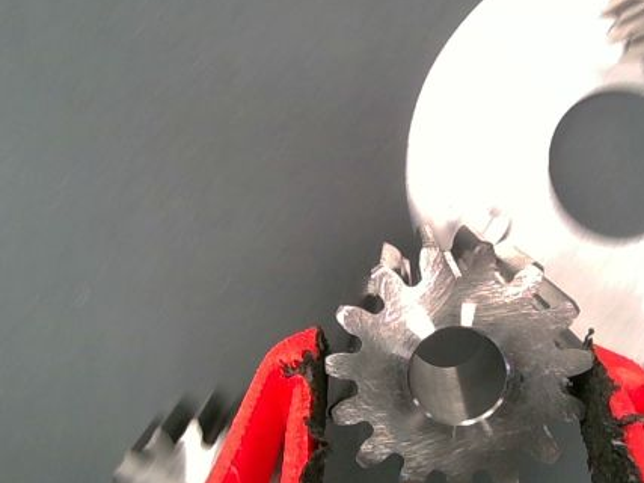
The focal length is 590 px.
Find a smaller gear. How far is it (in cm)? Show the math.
Position in the image: (457, 376)
Opposite edges: (344, 307), (548, 423)
Size in the image = √((548 − 344)² + (423 − 307)²) = 235 px
Real size ≈ 3.6 cm
Depth = focal length × real size / size in the image = 590 × 3.6 / 235 = 9.0 cm
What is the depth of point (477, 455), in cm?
9.0
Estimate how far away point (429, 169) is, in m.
0.189
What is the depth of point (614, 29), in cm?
18.6
